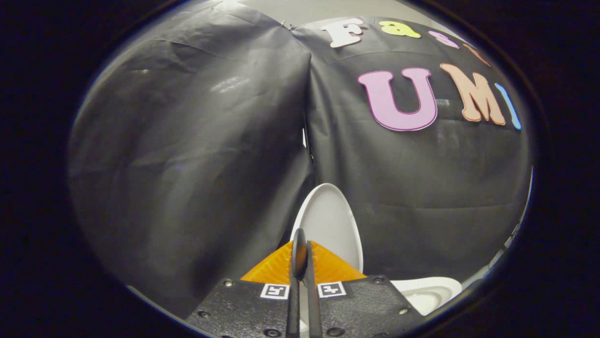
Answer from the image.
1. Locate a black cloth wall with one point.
column 184, row 163
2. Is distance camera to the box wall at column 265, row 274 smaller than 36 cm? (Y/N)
I can't see the box wall here.
